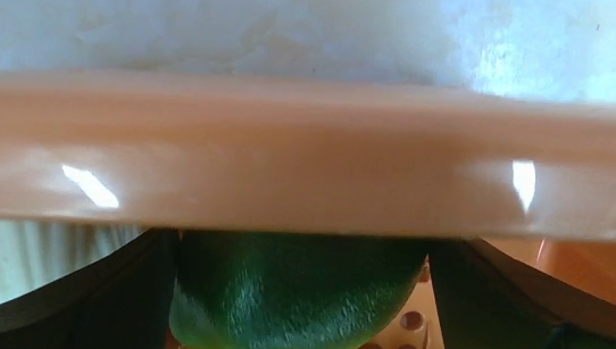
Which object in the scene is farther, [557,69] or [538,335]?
[557,69]

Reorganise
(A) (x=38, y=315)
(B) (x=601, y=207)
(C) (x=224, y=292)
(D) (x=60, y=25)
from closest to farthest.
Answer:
(A) (x=38, y=315) < (B) (x=601, y=207) < (C) (x=224, y=292) < (D) (x=60, y=25)

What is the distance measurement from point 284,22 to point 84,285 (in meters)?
0.13

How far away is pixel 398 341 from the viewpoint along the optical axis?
21.9 cm

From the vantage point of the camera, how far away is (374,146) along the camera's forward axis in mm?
93

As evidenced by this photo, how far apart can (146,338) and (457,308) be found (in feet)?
0.24

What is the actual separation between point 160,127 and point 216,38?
113 millimetres

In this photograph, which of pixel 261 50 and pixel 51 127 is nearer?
pixel 51 127

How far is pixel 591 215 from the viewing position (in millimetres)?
101

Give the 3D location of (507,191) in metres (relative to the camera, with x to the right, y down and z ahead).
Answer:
(0.040, 0.003, 0.099)

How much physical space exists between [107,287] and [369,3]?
14.5cm

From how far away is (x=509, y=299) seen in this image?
89mm

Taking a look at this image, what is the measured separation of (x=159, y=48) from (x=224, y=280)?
106 mm

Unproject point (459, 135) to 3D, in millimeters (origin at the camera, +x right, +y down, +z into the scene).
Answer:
(29, -8, 95)

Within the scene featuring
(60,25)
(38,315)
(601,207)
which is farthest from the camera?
(60,25)

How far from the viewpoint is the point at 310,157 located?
0.304 ft

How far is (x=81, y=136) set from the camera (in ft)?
0.28

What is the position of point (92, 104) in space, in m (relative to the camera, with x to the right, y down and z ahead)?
(-0.040, -0.013, 0.090)

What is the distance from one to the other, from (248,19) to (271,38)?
0.01 metres

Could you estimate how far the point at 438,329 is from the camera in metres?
0.22

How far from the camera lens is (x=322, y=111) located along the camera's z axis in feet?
0.30

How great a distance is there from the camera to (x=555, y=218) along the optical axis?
0.331 ft

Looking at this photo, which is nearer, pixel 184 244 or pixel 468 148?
pixel 468 148
